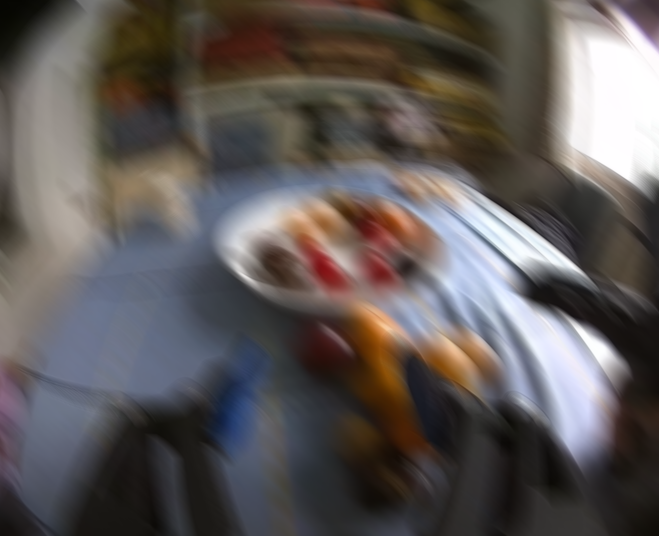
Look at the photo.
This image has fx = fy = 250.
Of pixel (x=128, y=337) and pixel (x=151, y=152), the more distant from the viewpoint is pixel (x=151, y=152).
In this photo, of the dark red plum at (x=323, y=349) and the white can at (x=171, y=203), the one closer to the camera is the dark red plum.
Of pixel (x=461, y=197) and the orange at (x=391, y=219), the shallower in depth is the orange at (x=391, y=219).
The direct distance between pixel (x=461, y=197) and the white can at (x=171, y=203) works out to 61 cm.
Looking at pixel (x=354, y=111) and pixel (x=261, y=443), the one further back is pixel (x=354, y=111).
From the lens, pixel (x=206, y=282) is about 27 cm away.
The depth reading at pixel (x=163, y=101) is 96 cm.
